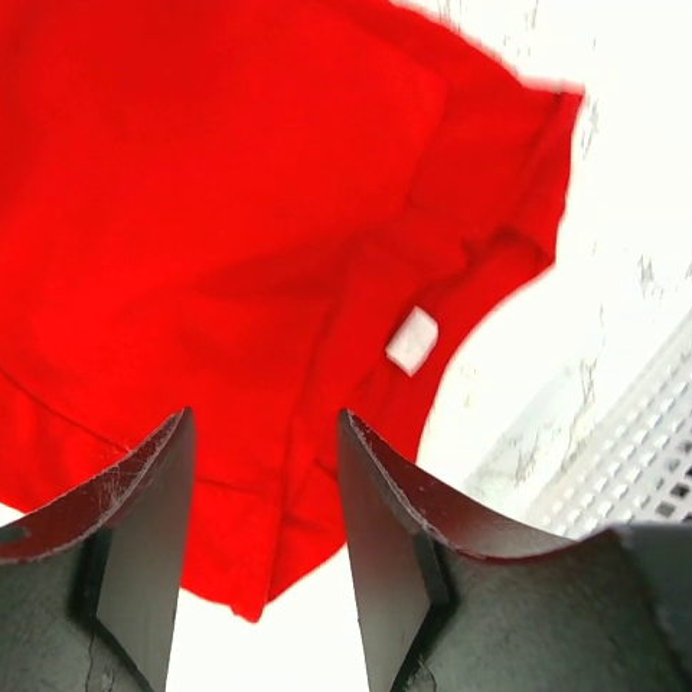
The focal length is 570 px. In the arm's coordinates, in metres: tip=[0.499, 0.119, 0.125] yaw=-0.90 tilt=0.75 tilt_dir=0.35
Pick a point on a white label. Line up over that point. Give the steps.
White label: pixel (414, 342)
Going straight down, the gripper lands at: (199, 360)
Gap right in the picture ≈ 0.105 m
Gap up in the picture ≈ 0.002 m
Picture right, in the arm's axes = (cos(yaw), sin(yaw)) = (cos(-0.90), sin(-0.90)) = (0.622, -0.783)
Picture up, in the arm's axes = (-sin(yaw), cos(yaw)) = (0.783, 0.622)
Move = gap right × picture right + gap up × picture up = 0.105 × (0.622, -0.783) + 0.002 × (0.783, 0.622) = (0.067, -0.081) m
New position = tip + move = (0.499, 0.119) + (0.067, -0.081) = (0.566, 0.038) m
Distance to move = √(0.067² + (-0.081)²) = 0.105 m
Lined up already (within 0.02 m)? 0.105 ≥ 0.02, so no
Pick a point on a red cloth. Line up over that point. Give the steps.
Red cloth: pixel (131, 245)
Going straight down, the gripper lands at: (199, 360)
Gap right in the picture ≈ -0.026 m
Gap up in the picture ≈ 0.049 m
Picture right, in the arm's axes = (cos(yaw), sin(yaw)) = (cos(-0.90), sin(-0.90)) = (0.622, -0.783)
Picture up, in the arm's axes = (-sin(yaw), cos(yaw)) = (0.783, 0.622)
Move = gap right × picture right + gap up × picture up = -0.026 × (0.622, -0.783) + 0.049 × (0.783, 0.622) = (0.022, 0.051) m
New position = tip + move = (0.499, 0.119) + (0.022, 0.051) = (0.521, 0.170) m
Distance to move = √(0.022² + 0.051²) = 0.056 m
Lined up already (within 0.02 m)? 0.056 ≥ 0.02, so no
